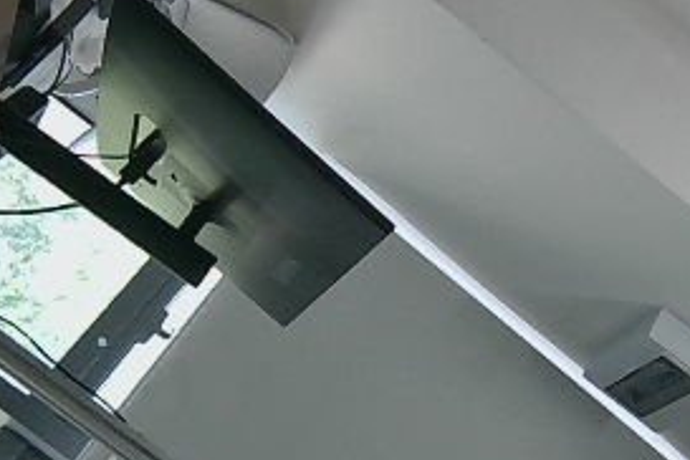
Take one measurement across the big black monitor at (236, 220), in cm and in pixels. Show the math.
True span ≈ 31.4 cm
Edge pixels: (98, 94), (318, 295)
Span in the image = √((318 − 98)² + (295 − 94)²) = 298 px
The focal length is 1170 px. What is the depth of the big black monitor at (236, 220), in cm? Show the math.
Depth = focal length × true span / span in the image = 1170 × 31.4 / 298 = 123.3 cm
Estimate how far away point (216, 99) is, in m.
1.04
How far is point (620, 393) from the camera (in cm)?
284.5
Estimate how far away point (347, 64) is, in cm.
263.9
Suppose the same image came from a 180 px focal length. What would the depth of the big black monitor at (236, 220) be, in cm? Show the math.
Depth = focal length × true span / span in the image = 180 × 31.4 / 298 = 19.0 cm
